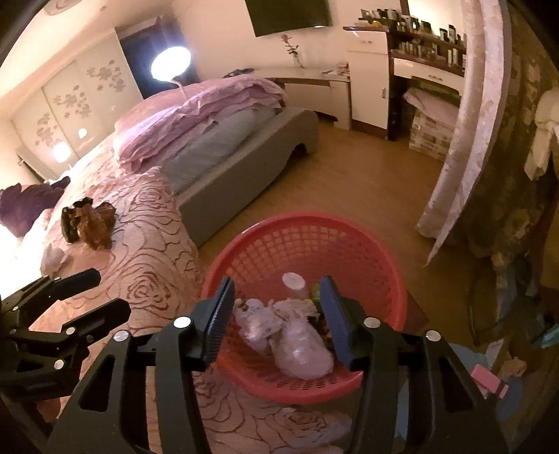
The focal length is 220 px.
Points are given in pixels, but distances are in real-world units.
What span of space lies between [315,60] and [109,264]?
2.11 meters

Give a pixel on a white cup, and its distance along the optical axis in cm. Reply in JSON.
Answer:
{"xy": [292, 282], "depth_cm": 29.0}

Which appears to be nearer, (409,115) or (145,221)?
(145,221)

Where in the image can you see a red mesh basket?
[307, 238]

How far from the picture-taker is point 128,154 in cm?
67.8

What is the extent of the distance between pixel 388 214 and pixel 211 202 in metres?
0.80

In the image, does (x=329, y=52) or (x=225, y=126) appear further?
(x=329, y=52)

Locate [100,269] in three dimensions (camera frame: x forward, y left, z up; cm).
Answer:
(20.6, 22.8, -5.1)

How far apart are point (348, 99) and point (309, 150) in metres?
0.51

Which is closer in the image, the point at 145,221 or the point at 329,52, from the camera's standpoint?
the point at 145,221

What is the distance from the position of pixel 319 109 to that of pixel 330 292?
1.69 m

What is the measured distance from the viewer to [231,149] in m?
0.94

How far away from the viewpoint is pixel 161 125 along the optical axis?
0.73 metres

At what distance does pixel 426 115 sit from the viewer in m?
0.93

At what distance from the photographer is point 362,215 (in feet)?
3.00

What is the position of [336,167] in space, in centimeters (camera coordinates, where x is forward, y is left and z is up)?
(115.9, -33.5, 35.8)

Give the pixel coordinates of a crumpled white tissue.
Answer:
[52, 258]

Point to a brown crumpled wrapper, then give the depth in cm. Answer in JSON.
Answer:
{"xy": [94, 223], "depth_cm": 20.6}

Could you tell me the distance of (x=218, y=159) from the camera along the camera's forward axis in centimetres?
92.4

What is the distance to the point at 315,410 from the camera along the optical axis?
0.24 meters

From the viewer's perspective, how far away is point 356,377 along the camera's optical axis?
0.444ft
